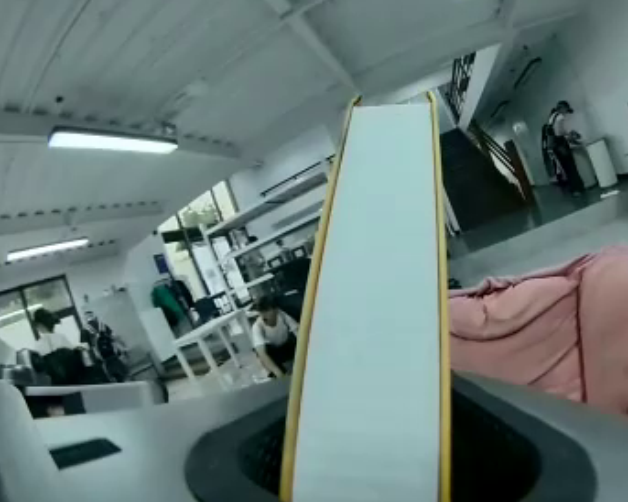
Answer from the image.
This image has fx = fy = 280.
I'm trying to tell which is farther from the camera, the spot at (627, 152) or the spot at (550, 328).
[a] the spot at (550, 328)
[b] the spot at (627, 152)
b
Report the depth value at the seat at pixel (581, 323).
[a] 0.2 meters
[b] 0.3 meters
b
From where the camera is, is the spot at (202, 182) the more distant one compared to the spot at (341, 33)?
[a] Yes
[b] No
a
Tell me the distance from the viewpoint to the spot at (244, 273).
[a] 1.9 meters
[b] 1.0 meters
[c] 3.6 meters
c
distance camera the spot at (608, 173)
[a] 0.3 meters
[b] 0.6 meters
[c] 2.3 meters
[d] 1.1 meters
c
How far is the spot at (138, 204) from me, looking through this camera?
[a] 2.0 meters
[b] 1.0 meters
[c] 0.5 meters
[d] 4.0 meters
d
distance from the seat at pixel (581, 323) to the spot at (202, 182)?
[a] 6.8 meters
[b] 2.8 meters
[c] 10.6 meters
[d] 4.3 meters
d
